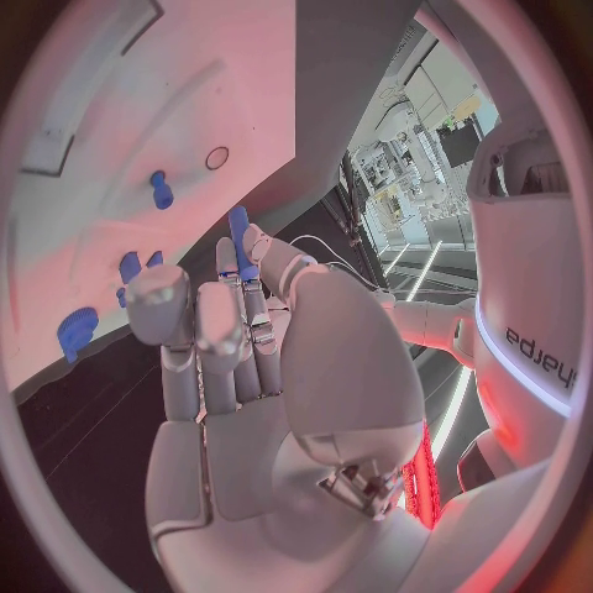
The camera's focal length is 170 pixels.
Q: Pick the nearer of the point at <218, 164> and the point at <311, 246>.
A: the point at <218, 164>
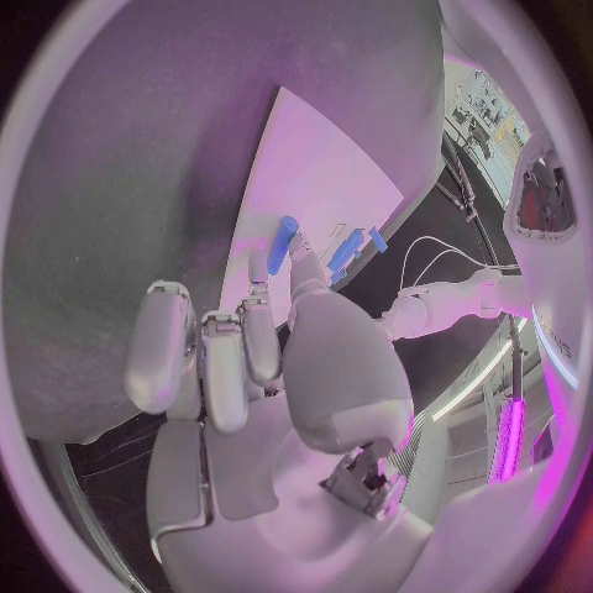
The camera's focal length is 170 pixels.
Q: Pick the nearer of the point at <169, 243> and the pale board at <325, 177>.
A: the point at <169, 243>
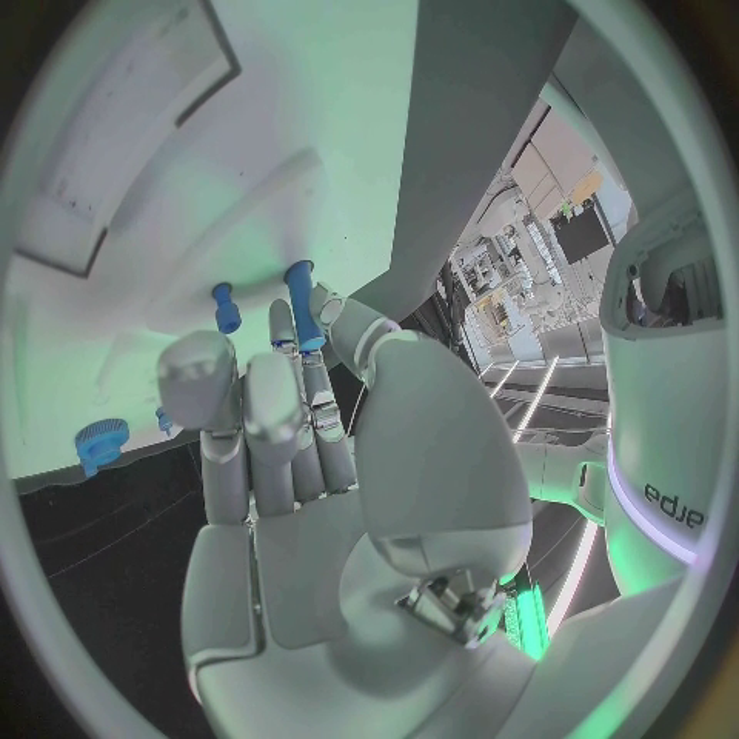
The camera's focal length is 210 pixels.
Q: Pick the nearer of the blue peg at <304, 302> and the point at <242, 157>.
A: the point at <242, 157>
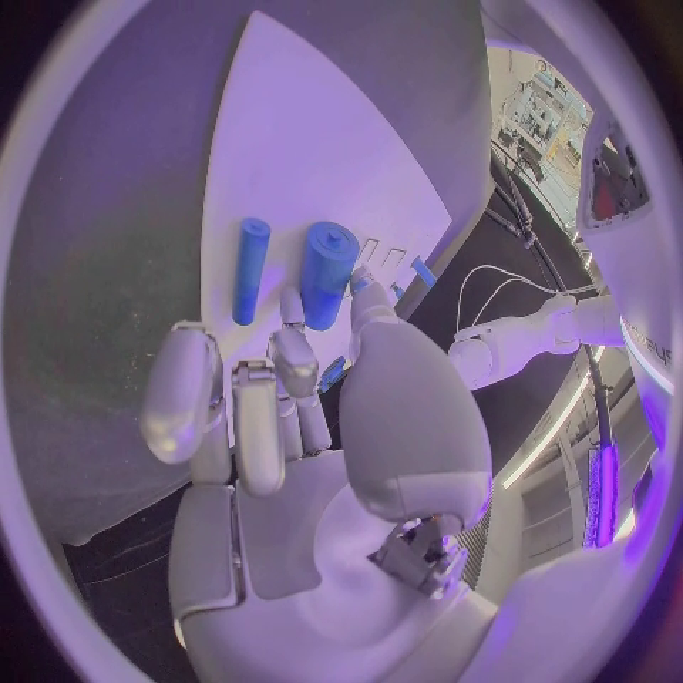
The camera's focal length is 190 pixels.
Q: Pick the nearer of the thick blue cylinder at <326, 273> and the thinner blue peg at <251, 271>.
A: the thinner blue peg
